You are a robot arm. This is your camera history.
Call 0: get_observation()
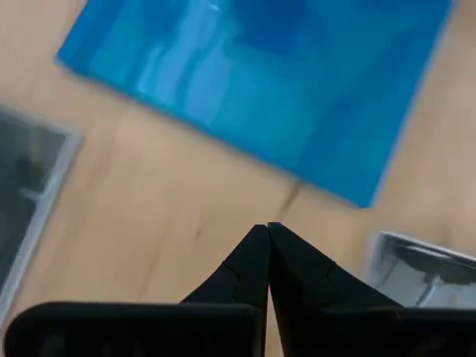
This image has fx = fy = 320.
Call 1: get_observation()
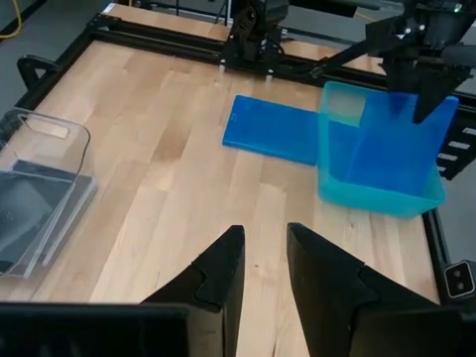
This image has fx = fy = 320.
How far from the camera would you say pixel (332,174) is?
around 0.57m

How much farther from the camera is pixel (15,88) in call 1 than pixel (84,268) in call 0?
1.77m

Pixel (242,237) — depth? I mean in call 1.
around 0.10m

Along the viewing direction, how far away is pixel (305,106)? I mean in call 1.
around 0.70m

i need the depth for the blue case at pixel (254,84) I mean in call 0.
around 0.18m

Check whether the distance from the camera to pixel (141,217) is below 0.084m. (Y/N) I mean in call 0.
N

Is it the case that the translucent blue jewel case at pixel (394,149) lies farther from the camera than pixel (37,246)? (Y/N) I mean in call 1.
Y

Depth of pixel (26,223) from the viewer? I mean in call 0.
around 0.16m

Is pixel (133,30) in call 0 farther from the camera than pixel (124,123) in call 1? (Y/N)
N

